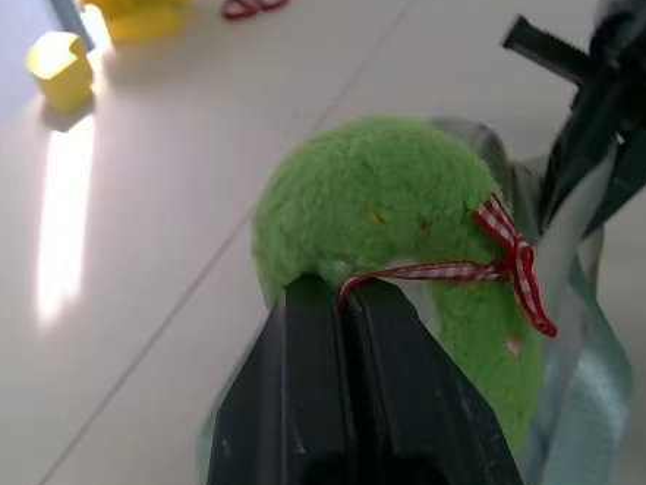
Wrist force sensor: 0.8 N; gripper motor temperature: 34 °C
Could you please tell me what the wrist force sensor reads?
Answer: The wrist force sensor reads 0.8 N.
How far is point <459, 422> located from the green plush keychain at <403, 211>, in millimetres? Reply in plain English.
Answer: Straight-line distance, point <459, 422> to the green plush keychain at <403, 211>: 46 mm.
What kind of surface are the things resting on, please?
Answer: A smooth, white, shiny surface.
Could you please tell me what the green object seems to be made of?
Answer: It seems to be made of soft, fuzzy plush fabric.
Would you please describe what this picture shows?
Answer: A dark gripper is at a fuzzy green plush item with a red and white checkered ribbon, above a shiny white surface with blurry yellow and red objects in the background.
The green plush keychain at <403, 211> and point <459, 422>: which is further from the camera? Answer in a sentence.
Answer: Of the green plush keychain at <403, 211> and point <459, 422>, the camera is farther from the green plush keychain at <403, 211>.
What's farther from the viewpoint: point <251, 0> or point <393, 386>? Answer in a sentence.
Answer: Of point <251, 0> and point <393, 386>, the one farther from the camera is point <251, 0>.
